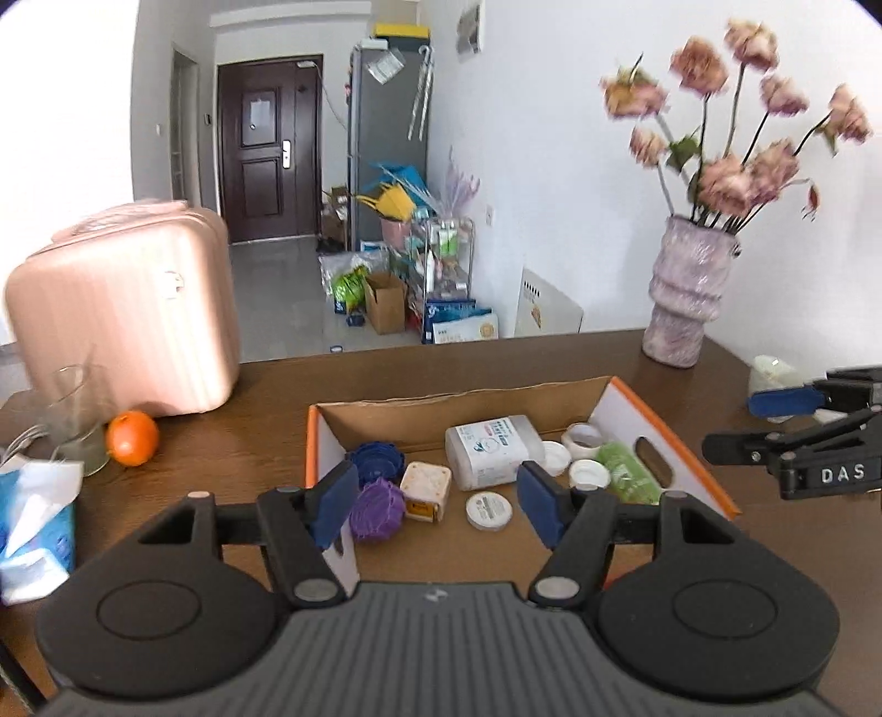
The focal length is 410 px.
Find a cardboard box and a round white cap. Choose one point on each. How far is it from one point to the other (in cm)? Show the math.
Cardboard box: pixel (384, 289), depth ~ 237.7 cm
Round white cap: pixel (488, 511), depth ~ 34.0 cm
Gap across the image ~ 69.2 cm
Depth gap = 237.7 - 34.0 = 203.7 cm
Straight-line distance = sqrt(gap across the image**2 + depth gap**2) = sqrt(69.2**2 + 203.7**2) = 215.1 cm
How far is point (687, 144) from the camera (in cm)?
37.8
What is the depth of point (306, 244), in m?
4.007
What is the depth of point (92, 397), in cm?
34.4
